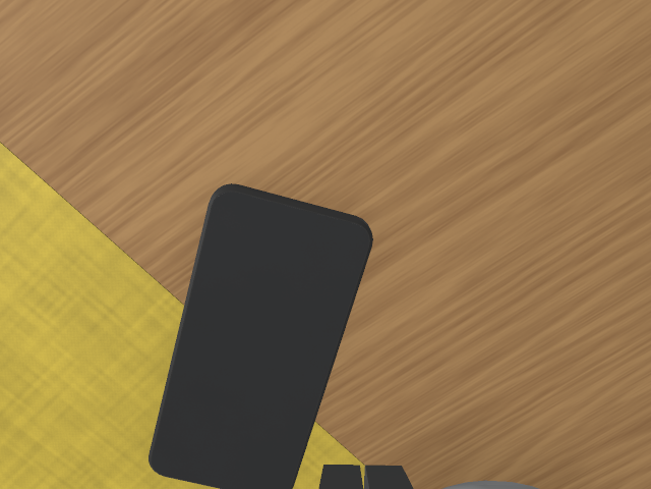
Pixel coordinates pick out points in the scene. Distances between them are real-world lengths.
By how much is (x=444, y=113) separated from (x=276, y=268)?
9.7 centimetres

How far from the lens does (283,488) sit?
0.309 meters

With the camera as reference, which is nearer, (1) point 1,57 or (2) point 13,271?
(1) point 1,57

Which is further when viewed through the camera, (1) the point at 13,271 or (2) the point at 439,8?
(1) the point at 13,271

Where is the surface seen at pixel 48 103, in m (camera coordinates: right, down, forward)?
(-0.115, -0.058, 0.255)

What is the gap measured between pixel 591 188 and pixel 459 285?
7.1 cm

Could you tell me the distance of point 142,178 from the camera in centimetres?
26.7

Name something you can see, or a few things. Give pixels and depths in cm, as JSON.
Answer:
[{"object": "phone", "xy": [257, 338], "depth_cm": 28.3}]

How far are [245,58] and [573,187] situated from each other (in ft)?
0.496

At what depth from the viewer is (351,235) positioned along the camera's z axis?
27.0cm

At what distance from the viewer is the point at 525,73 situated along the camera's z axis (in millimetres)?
261

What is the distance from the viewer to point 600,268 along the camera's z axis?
29.0 cm

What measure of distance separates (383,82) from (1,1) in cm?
15.5

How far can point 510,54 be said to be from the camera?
25.8 cm

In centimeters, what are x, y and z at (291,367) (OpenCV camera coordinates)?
(-1.6, 5.6, 28.8)

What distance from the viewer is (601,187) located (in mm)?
278

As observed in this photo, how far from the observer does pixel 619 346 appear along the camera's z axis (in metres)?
0.303
